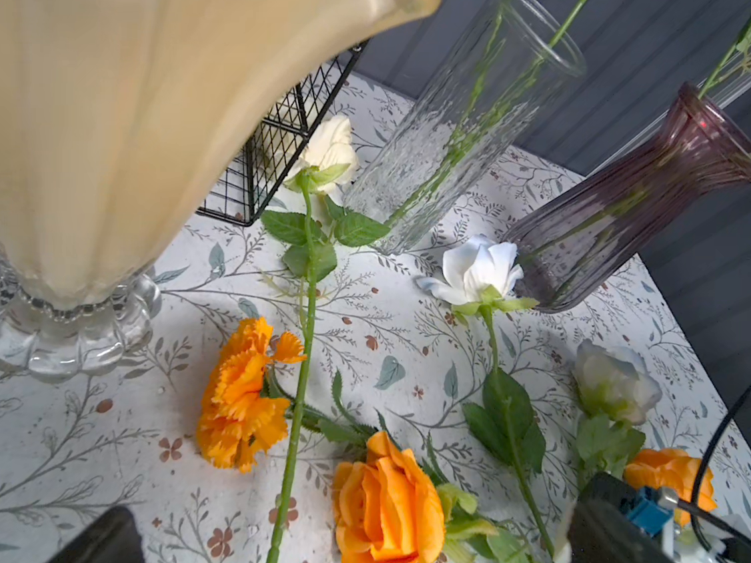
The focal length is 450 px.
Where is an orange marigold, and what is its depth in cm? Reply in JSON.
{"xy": [243, 418], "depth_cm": 22.7}
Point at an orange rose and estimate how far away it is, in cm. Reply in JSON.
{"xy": [389, 518], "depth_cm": 20.5}
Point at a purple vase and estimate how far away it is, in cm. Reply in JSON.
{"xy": [585, 232], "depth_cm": 43.0}
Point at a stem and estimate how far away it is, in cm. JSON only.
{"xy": [309, 321], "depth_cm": 30.0}
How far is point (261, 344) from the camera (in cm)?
24.0
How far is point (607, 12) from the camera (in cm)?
56.6
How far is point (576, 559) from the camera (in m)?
0.092
